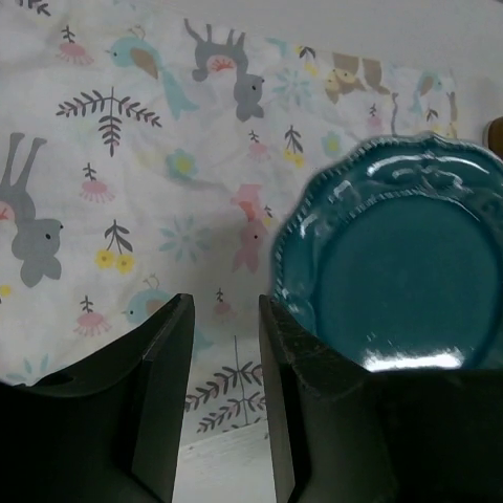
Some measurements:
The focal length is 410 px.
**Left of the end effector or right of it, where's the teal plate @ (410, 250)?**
Right.

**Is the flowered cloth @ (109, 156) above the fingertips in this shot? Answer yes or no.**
Yes.

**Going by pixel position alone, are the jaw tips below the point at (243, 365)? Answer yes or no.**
No.

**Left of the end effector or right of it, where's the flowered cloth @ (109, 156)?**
Left.

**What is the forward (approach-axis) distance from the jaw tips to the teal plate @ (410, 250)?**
9 cm.

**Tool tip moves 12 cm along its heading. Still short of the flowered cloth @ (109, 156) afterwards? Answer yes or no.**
Yes.

